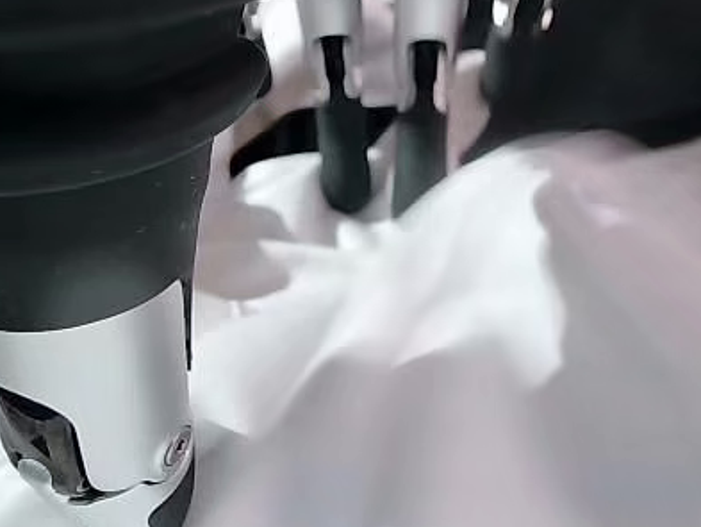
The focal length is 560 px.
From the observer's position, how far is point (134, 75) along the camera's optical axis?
0.173ft

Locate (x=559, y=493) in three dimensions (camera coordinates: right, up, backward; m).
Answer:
(0.036, -0.039, -0.102)

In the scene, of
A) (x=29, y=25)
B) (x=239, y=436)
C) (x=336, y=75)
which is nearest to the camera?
(x=29, y=25)

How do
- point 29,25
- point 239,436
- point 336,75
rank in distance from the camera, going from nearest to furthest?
point 29,25, point 239,436, point 336,75

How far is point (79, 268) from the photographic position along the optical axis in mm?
61

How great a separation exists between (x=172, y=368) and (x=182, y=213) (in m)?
0.026

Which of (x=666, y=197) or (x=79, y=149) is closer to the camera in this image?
(x=79, y=149)

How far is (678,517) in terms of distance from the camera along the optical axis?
0.329 feet

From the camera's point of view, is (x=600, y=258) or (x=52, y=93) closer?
(x=52, y=93)

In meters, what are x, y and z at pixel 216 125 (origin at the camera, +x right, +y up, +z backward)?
(-0.014, 0.015, -0.060)

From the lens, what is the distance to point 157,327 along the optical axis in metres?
0.073

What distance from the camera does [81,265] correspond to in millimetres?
61

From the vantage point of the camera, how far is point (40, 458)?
7.8 cm

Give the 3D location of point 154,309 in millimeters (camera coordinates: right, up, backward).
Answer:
(-24, -6, -71)

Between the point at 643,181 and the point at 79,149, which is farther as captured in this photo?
the point at 643,181

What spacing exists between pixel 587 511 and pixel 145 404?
7.6cm

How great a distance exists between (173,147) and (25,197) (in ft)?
0.049

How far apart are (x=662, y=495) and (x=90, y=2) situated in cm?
11.1

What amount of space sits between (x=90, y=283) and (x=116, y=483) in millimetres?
36

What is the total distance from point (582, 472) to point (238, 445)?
0.062 meters

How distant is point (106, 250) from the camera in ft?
0.200

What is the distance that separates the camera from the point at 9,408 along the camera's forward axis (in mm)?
73

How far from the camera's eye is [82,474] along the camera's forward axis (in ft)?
0.264
